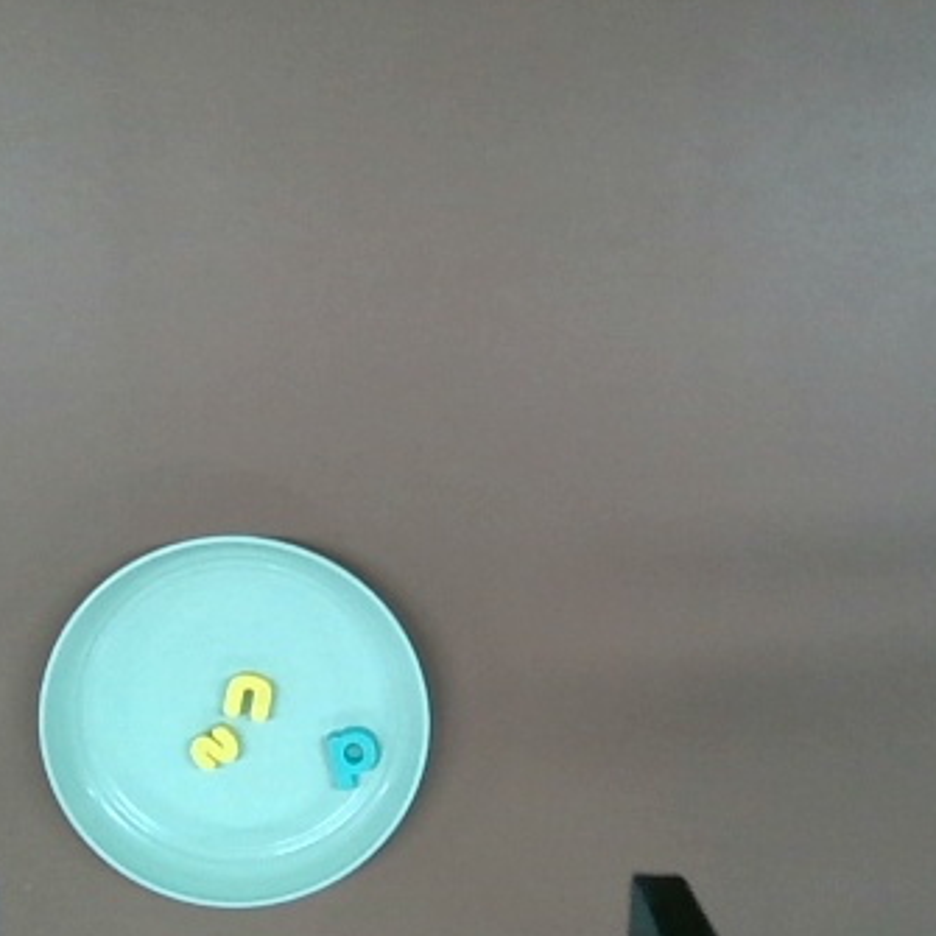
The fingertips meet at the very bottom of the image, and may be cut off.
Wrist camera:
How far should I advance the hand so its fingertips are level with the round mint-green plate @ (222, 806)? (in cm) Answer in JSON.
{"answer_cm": 39.8}

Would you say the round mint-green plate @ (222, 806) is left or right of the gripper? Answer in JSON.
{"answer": "left"}

